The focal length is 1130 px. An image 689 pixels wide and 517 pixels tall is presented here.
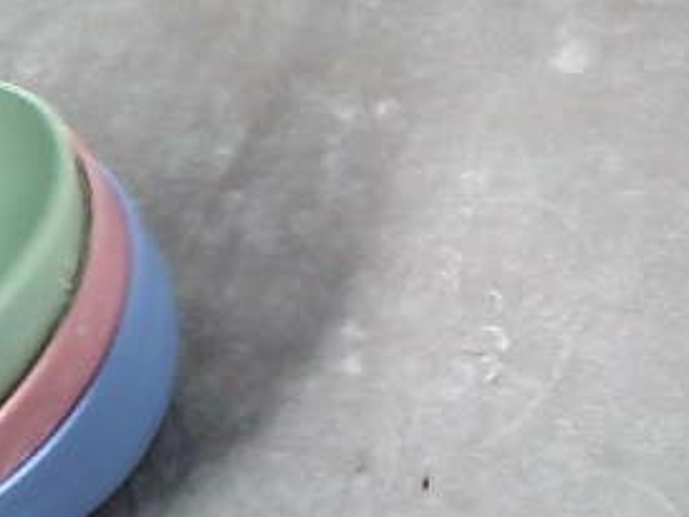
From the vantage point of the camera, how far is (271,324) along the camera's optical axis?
421 mm

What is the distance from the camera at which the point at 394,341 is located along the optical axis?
1.315 ft

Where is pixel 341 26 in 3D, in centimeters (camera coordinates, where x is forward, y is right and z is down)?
(50.0, -0.1, -10.0)

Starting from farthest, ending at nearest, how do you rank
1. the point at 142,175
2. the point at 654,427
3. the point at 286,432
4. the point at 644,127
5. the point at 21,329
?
the point at 142,175 → the point at 644,127 → the point at 286,432 → the point at 654,427 → the point at 21,329

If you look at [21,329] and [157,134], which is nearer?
[21,329]

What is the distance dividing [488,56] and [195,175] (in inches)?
5.07

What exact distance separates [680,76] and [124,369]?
0.780ft

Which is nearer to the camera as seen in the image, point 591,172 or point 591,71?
point 591,172

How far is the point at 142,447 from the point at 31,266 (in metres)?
0.078

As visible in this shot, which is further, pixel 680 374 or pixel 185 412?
pixel 185 412

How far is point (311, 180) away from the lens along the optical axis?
0.456m

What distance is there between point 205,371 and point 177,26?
0.615 feet

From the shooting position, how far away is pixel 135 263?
13.03 inches

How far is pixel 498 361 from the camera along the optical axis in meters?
0.384

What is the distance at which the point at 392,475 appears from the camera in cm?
37.2

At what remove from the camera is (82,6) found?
561mm

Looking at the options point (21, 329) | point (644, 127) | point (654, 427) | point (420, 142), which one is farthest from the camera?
point (420, 142)

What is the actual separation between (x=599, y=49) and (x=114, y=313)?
23.2 cm

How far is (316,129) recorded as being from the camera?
47.0cm

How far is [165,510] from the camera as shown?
0.390 m

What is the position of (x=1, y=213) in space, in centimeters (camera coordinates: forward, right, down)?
(39.3, -11.6, -1.5)

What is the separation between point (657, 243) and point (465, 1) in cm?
15.1

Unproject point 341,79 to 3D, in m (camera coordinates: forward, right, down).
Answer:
(0.482, -0.001, -0.074)
